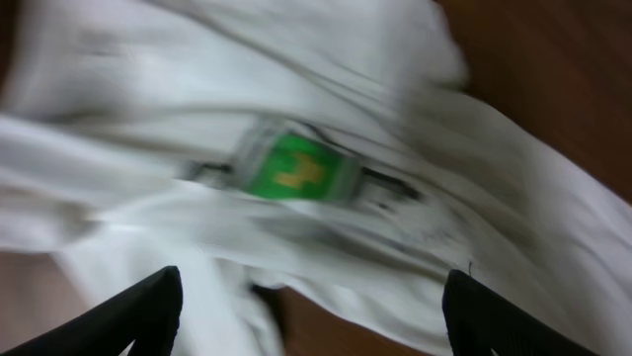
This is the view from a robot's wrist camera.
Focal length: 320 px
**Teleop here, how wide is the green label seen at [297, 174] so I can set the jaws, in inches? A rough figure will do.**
I'd say 2 in.

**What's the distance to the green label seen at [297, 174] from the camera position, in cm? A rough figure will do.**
Approximately 22 cm.

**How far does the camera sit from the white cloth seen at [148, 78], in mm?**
About 235 mm from the camera.

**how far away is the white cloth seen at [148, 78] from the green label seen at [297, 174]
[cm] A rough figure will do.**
approx 13 cm

